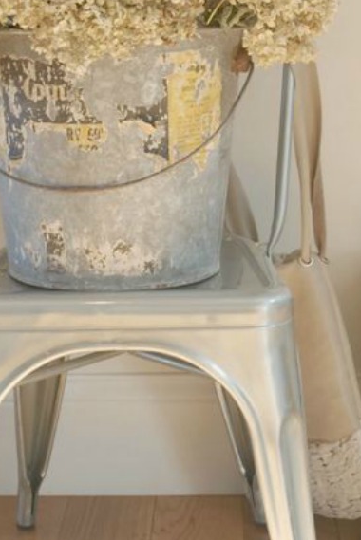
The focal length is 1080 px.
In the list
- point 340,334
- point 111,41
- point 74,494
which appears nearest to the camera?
point 111,41

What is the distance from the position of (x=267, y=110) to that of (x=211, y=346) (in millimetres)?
492

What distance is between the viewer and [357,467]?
52.1 inches

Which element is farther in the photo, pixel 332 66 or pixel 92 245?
pixel 332 66

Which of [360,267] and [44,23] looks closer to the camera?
[44,23]

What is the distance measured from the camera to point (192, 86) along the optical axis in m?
1.05

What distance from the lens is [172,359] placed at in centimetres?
127

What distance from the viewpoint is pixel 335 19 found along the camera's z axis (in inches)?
55.6

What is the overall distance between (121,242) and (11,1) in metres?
0.26

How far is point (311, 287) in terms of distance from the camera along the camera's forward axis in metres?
1.30

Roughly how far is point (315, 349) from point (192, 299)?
0.31 metres

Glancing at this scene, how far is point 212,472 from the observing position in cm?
156

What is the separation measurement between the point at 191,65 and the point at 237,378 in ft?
1.01

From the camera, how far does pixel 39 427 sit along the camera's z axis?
56.0 inches

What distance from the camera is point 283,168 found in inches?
48.0

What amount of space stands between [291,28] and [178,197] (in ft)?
0.65

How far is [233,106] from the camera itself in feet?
3.60

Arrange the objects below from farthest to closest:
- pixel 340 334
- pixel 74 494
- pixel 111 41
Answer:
pixel 74 494 > pixel 340 334 > pixel 111 41

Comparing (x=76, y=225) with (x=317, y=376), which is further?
(x=317, y=376)

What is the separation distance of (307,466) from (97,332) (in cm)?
25

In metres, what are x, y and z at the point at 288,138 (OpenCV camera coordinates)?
(0.12, -0.15, 1.22)

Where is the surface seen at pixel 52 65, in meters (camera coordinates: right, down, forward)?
(-0.12, -0.19, 1.03)

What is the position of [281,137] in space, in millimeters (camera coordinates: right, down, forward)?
(114, -150, 1218)
